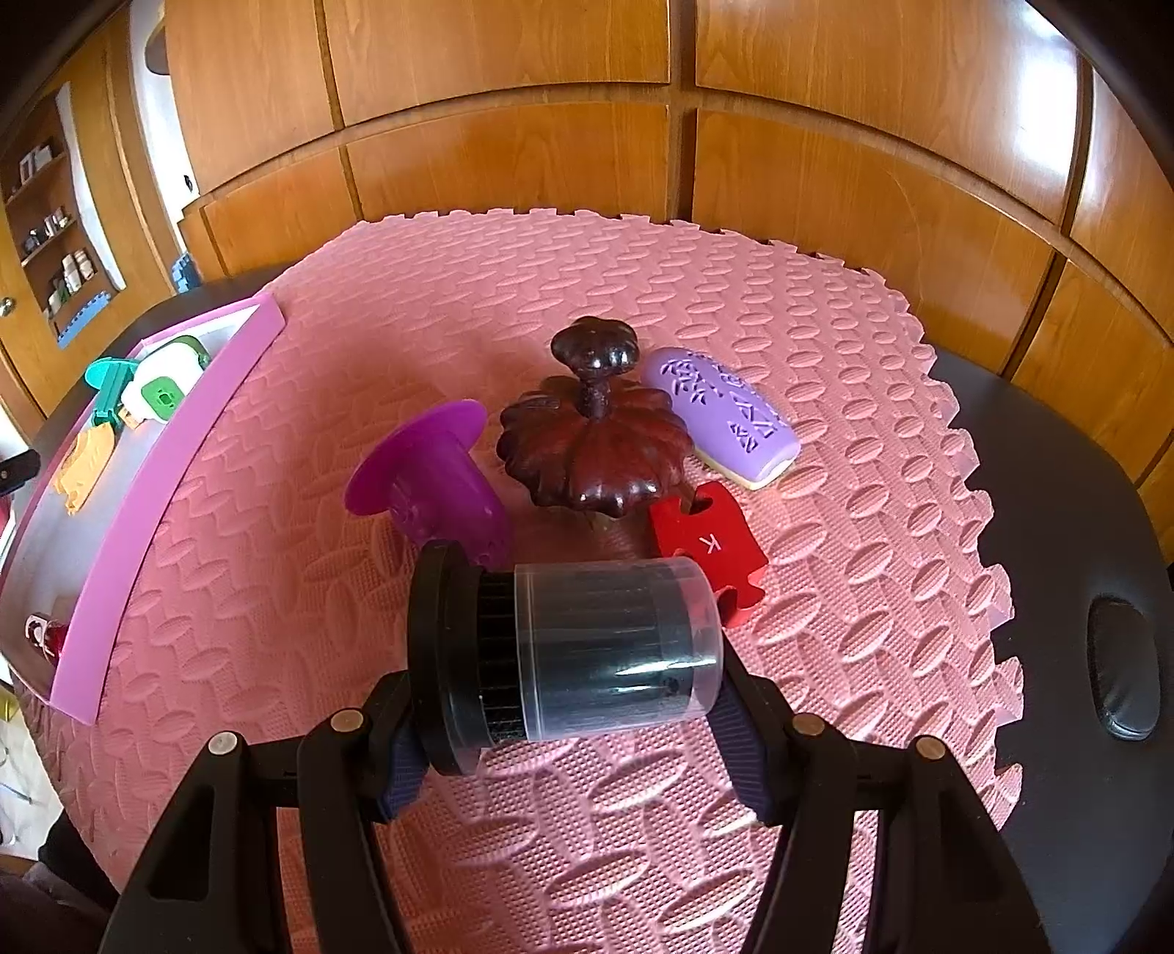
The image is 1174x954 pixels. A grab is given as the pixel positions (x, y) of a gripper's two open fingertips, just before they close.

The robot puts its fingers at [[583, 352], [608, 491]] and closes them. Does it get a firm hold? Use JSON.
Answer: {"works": true}

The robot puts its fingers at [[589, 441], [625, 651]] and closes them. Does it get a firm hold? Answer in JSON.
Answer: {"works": false, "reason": "finger_hits_object"}

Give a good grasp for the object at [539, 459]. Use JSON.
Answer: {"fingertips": [[531, 357], [688, 465]]}

